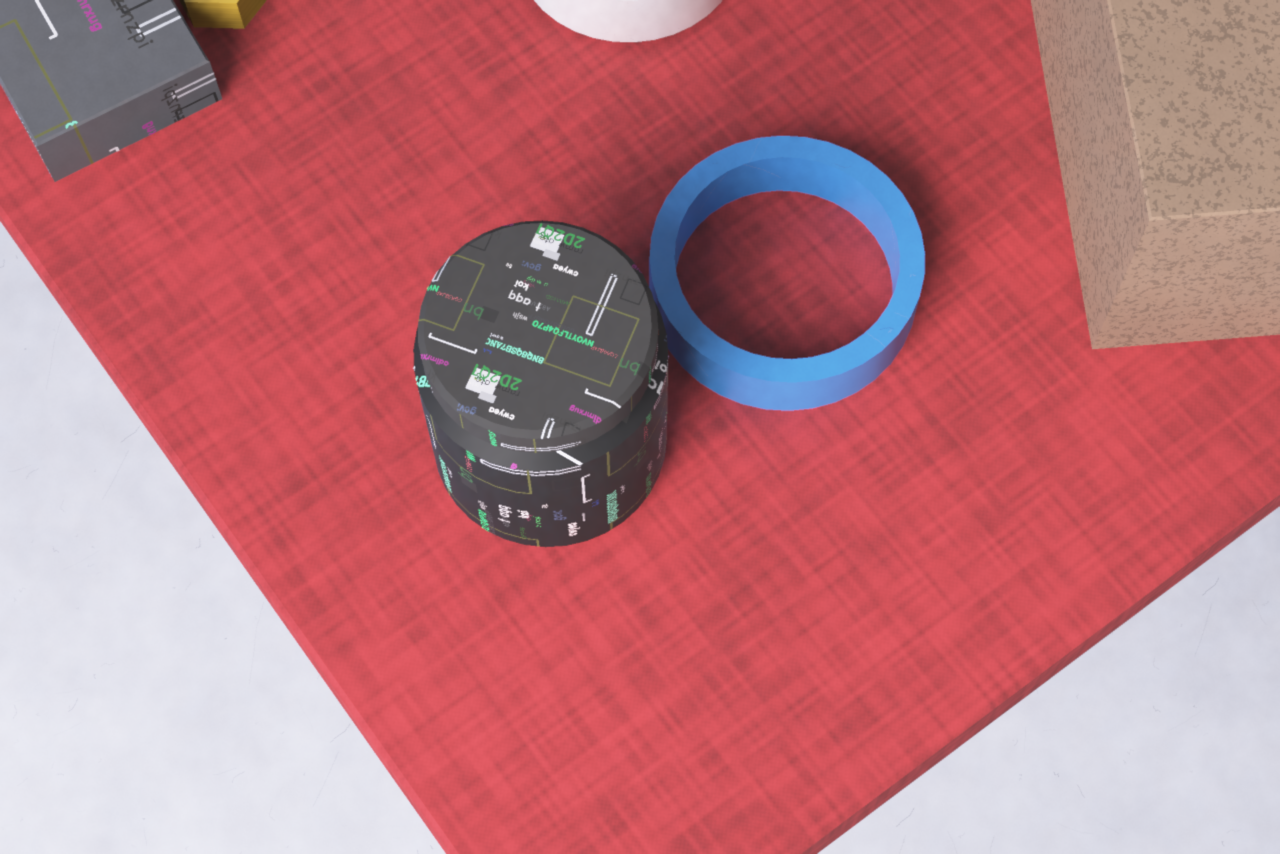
At what distance from the camera does the jar seen at (543,382) appear? Spell it out.
Answer:
Sixty-six centimetres
what's the real distance pixel (1263,258) to the jar seen at (543,382)
Spell it out.
Answer:
Twenty-four centimetres
Determine whether pixel (665,319) is positioned at a distance of less than 43 centimetres from the camera.
Answer:
No
Figure out whether pixel (284,178) or pixel (443,331) is nearer the camera.
Answer:
Pixel (443,331)
What is the distance between the camera and pixel (411,388)? Spell it out.
Answer:
Seventy-six centimetres
How far is pixel (1263,258) from where the picture was taken? Spell it out.
Answer:
Seventy-one centimetres
How far does pixel (58,11) lie from the point of view of this shot? Spell it out.
Answer:
Seventy-nine centimetres
Give me the range from the camera to pixel (374,115). Spell it out.
Answer:
Eighty centimetres
